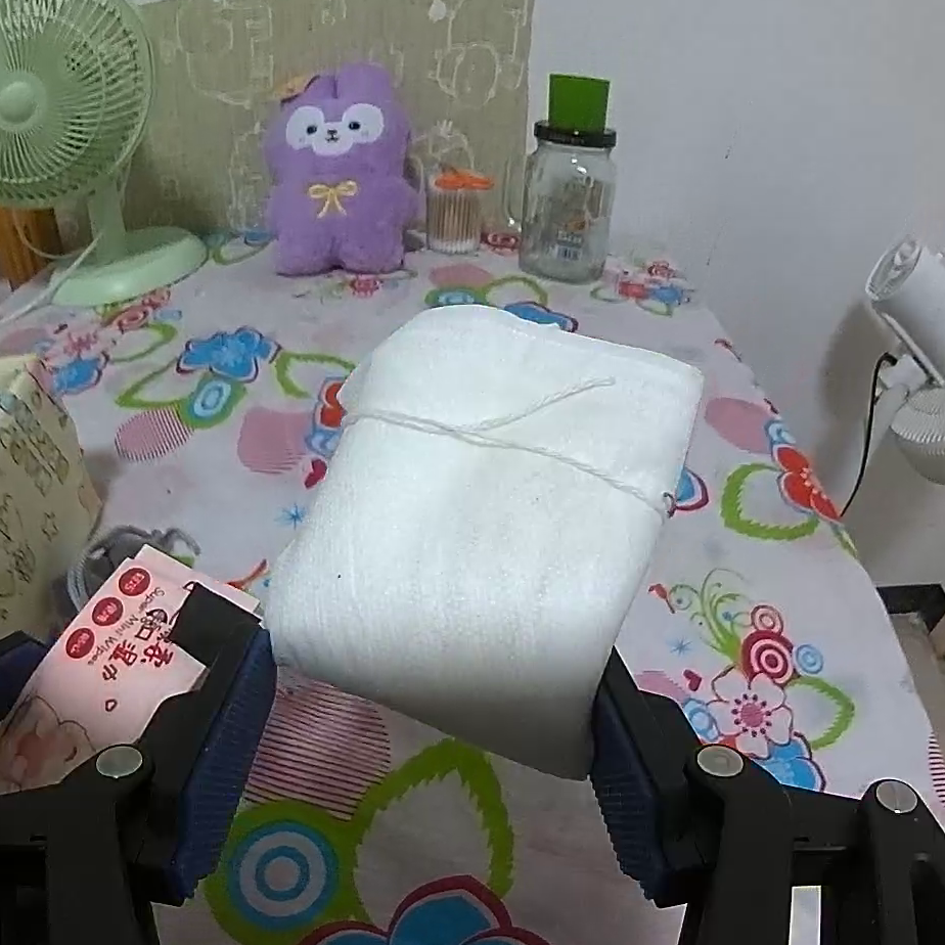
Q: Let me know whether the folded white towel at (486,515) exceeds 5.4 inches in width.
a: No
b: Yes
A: a
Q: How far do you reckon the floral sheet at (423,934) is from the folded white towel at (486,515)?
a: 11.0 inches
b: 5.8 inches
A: b
